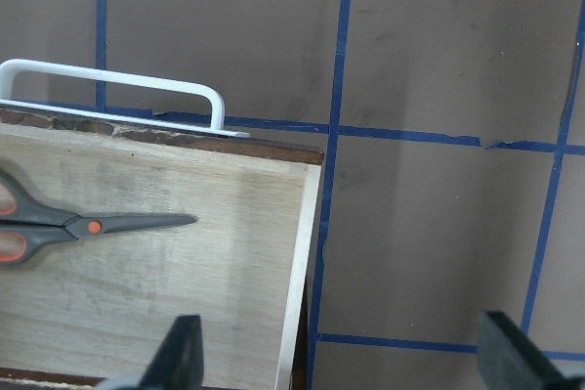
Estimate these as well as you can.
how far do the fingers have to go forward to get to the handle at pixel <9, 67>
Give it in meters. 0.169 meters
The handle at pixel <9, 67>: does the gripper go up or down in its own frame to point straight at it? Up
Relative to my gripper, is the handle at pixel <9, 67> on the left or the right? Left
